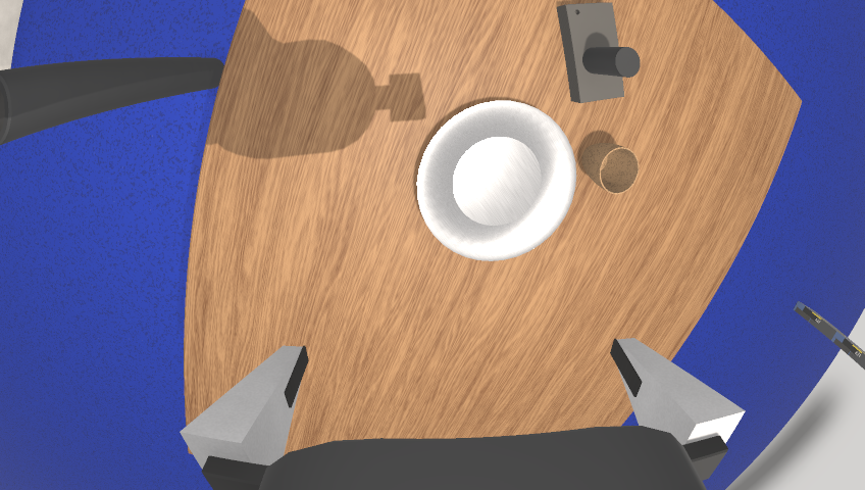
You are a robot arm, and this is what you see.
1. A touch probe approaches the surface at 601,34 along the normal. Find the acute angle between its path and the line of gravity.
0°
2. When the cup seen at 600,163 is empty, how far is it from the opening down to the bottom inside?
1.9 inches
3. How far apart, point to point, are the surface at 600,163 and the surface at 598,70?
3.4 inches
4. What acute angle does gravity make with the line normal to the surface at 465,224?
25°
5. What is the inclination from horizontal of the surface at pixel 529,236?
11°
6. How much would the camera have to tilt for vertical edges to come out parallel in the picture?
64°
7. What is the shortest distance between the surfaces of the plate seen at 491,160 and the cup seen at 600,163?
0.4 inches
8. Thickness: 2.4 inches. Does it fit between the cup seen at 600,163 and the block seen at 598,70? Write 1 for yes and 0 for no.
0
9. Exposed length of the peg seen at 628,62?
2.3 inches
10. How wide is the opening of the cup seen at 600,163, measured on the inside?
1.7 inches
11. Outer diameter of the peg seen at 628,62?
1.0 inches
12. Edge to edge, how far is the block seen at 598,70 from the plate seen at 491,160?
1.2 inches
